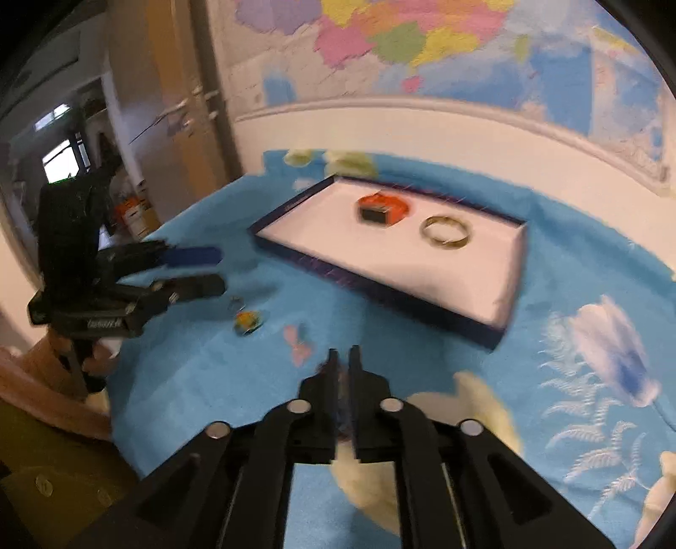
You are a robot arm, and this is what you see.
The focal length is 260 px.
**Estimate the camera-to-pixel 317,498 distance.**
125 millimetres

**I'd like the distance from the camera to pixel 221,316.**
246 millimetres

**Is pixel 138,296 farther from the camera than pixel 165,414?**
No

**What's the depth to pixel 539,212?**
277 millimetres

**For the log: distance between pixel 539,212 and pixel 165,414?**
502 millimetres

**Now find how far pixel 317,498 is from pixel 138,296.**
170 millimetres

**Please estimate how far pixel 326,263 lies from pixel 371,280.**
49 millimetres

